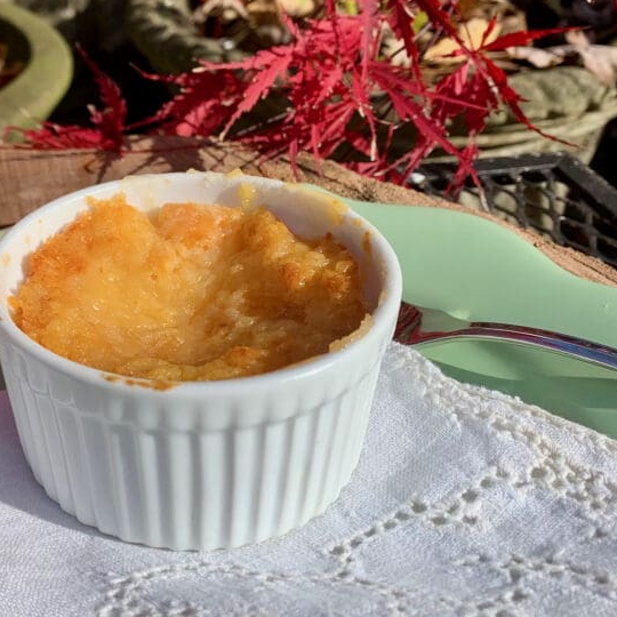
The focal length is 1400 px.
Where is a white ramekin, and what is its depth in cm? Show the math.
Pixel: (197, 425)
Edges: (21, 429), (383, 352)
Size in pixels = sqrt((383 - 21)^2 + (429 - 352)^2) = 370 px
Physical size ≈ 8.9 cm
Depth = focal length * physical size / size in pixels = 1400 * 8.9 / 370 = 33.7 cm
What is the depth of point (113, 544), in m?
0.341
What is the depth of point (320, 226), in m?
0.378
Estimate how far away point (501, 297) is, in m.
0.391
